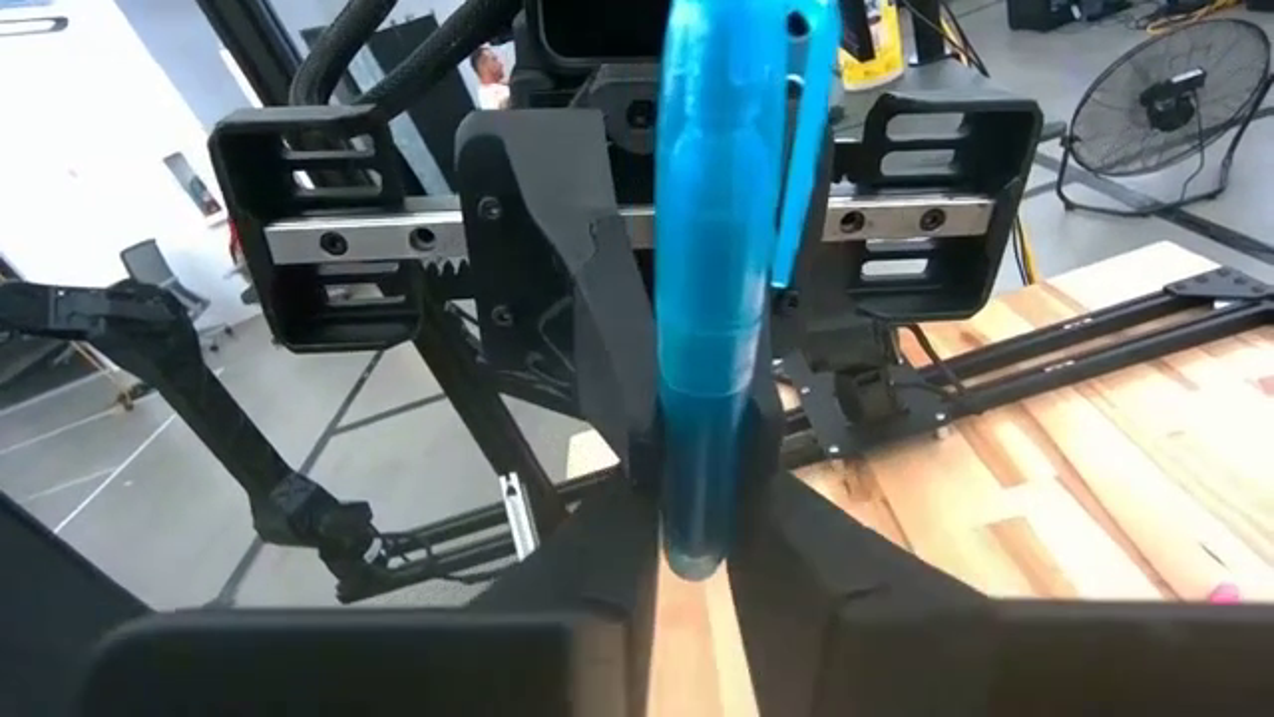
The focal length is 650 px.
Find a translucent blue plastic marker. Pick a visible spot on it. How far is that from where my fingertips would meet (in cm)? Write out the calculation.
Where the fingertips would meet: at (693, 473), depth: about 10.9 cm
Translucent blue plastic marker: at (723, 90), depth: about 6.1 cm
Forward = object depth - fingertip depth = 6.1 - 10.9 = -4.8 cm
Right of the fingertips: about -0.2 cm
Down from the fingertips: about -4.4 cm
Distance = sqrt(forward^2 + right^2 + down^2) = sqrt((-4.8)^2 + (-0.2)^2 + (-4.4)^2) = 6.5 cm
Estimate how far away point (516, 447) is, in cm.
65.0
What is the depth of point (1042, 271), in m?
2.217
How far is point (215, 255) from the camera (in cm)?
498.8
